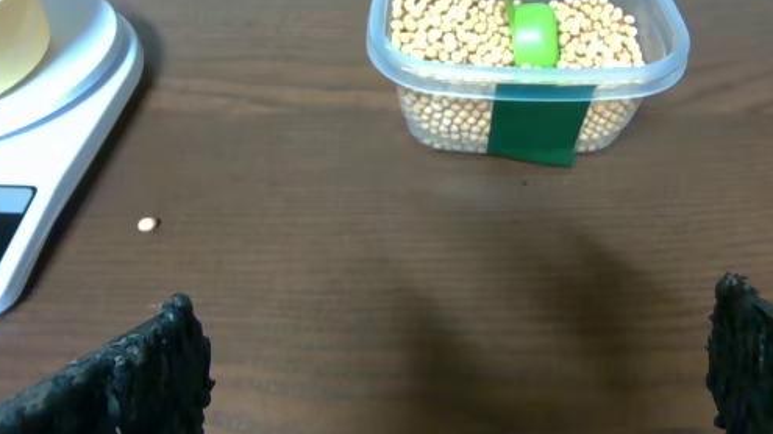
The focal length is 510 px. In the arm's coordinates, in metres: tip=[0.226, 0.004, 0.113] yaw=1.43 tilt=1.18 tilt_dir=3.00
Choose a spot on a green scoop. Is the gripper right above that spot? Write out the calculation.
Green scoop: pixel (533, 35)
Going straight down, the gripper lands: below the image
Offset right in the image ~ 0.046 m
Offset up in the image ~ 0.204 m
Image right, in the arm's axes = (cos(yaw), sin(yaw)) = (cos(1.43), sin(1.43)) = (0.140, 0.990)
Image up, in the arm's axes = (-sin(yaw), cos(yaw)) = (-0.990, 0.140)
Move = offset right * image right + offset up * image up = 0.046 * (0.140, 0.990) + 0.204 * (-0.990, 0.140) = (-0.196, 0.074) m
Target = tip + move = (0.226, 0.004) + (-0.196, 0.074) = (0.030, 0.078) m
Distance to move = sqrt((-0.196)**2 + 0.074**2) = 0.210 m
Lined up (within 0.02 m)? 0.210 >= 0.02, so no
